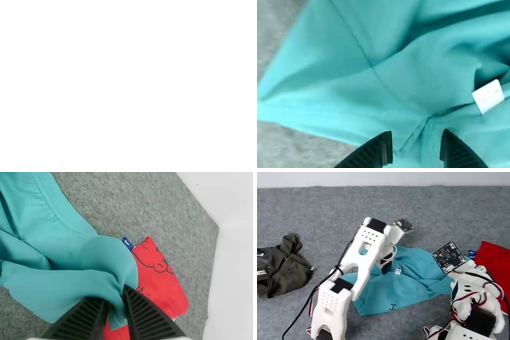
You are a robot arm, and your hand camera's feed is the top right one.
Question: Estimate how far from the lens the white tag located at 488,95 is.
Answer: 13.5 cm

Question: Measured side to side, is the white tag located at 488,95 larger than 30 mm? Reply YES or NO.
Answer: NO

